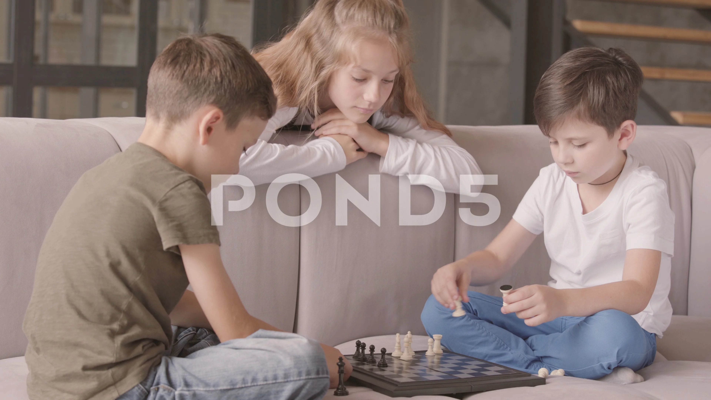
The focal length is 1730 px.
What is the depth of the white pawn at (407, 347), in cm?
306.1
